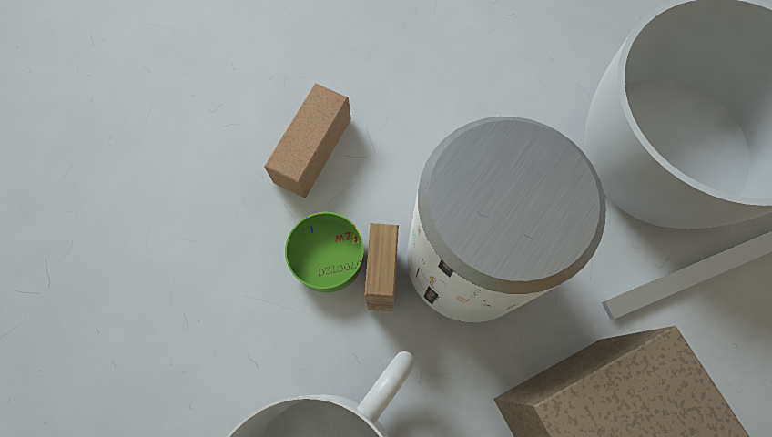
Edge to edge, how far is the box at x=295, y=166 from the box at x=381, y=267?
2 in
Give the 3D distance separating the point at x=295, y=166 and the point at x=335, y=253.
2 in
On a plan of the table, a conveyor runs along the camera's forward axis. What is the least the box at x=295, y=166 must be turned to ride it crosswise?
64 deg
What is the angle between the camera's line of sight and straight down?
17 deg
